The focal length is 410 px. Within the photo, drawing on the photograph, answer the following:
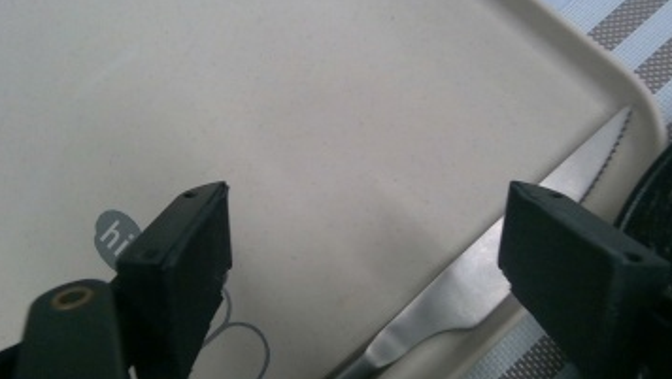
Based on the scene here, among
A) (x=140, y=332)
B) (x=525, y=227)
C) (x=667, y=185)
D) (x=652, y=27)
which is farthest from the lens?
(x=652, y=27)

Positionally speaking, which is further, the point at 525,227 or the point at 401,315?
the point at 401,315

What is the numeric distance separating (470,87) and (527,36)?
3.1 cm

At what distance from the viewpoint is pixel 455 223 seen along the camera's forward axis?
153mm

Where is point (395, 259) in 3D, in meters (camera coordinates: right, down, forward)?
(0.022, 0.026, 0.153)

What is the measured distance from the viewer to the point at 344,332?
0.149m

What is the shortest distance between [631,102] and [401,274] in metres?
0.105

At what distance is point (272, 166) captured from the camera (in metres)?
0.163

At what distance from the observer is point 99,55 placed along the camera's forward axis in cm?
18.0

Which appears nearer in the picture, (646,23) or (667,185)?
(667,185)

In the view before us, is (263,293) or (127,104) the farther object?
(127,104)

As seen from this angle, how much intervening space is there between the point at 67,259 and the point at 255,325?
8.2cm

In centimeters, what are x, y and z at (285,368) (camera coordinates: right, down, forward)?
(-1.8, 6.5, 14.8)

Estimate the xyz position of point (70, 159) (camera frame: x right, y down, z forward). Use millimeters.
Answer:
(-113, -13, 171)

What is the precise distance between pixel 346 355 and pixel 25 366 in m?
0.112

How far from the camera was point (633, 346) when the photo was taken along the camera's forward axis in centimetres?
7.0

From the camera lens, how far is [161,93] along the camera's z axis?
0.570 feet

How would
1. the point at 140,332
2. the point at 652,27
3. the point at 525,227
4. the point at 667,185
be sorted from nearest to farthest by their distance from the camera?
the point at 140,332 < the point at 525,227 < the point at 667,185 < the point at 652,27

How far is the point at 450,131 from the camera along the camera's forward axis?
16.0cm

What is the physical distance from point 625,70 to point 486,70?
4.8 centimetres

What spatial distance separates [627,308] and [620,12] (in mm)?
150

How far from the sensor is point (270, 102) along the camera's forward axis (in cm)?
16.9

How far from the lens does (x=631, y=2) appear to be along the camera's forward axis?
0.547 ft
